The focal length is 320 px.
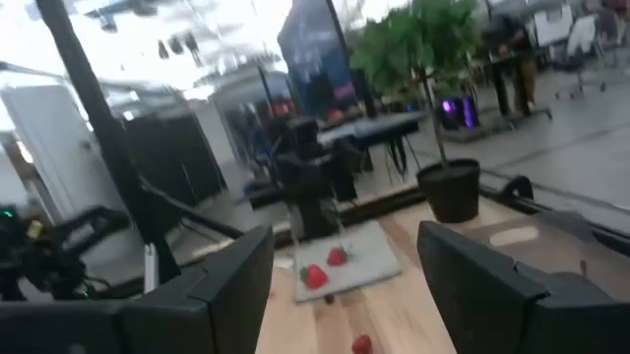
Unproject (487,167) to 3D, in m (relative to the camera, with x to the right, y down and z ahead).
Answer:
(1.775, -0.109, 3.288)

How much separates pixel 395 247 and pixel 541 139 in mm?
3860

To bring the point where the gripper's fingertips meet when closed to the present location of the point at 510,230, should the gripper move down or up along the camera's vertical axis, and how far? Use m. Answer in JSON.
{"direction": "down", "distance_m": 0.047}

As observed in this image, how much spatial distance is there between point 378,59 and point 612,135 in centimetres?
377.1

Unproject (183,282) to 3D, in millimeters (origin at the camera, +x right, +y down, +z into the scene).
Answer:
(-27, 21, 65)

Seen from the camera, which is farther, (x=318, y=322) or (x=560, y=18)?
(x=560, y=18)

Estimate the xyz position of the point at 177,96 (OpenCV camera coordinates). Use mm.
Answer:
(-1903, -1126, 4415)

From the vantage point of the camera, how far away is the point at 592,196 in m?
2.208

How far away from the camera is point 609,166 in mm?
2516

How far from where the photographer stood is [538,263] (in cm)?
40.3

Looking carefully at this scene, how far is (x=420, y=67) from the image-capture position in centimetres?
56.3

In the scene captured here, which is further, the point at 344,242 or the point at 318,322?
the point at 344,242

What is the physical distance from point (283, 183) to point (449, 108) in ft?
14.728

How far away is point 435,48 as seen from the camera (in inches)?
21.56

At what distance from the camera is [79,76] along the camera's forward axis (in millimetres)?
635

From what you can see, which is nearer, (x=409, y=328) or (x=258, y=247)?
(x=258, y=247)

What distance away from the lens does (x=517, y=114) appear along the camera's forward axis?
445.7 cm

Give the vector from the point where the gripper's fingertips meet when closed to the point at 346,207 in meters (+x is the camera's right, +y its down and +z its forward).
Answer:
(0.068, 0.058, 0.717)

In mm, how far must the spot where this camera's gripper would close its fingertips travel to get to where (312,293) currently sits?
438

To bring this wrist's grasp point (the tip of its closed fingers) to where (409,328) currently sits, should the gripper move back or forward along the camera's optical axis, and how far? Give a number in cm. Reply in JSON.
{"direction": "forward", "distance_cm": 28.2}

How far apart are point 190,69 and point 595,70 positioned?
5.713 metres

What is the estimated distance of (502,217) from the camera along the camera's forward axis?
57.6cm

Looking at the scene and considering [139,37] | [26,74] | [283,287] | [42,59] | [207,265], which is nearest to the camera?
[207,265]

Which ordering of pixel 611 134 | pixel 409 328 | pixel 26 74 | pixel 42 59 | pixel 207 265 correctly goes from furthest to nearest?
pixel 42 59
pixel 26 74
pixel 611 134
pixel 409 328
pixel 207 265

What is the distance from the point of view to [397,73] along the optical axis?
1.819 feet

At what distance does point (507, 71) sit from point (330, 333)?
4996 mm

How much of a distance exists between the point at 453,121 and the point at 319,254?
4438 mm
